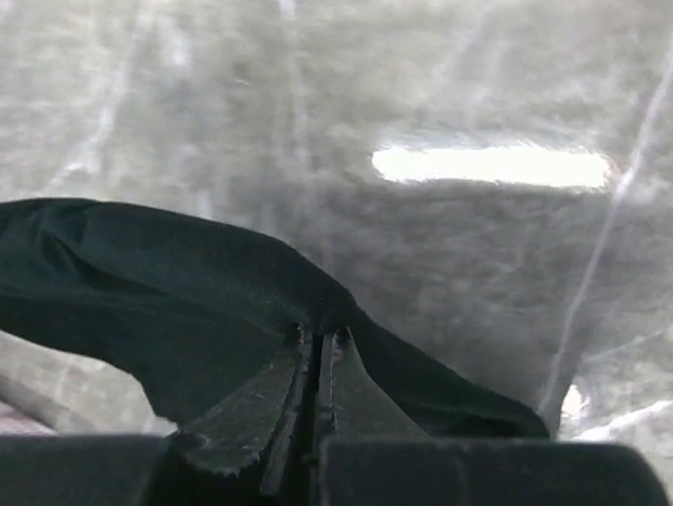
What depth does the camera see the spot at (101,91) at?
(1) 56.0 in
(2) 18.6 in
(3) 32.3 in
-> 2
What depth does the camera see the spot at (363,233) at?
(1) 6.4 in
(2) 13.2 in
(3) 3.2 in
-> 2
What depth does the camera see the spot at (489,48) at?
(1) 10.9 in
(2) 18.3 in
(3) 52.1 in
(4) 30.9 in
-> 1
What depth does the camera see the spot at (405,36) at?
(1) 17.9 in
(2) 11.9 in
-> 2
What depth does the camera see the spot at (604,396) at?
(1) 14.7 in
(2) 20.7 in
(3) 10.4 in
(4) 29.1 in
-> 3
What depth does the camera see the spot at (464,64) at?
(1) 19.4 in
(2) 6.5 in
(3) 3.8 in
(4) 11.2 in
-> 4
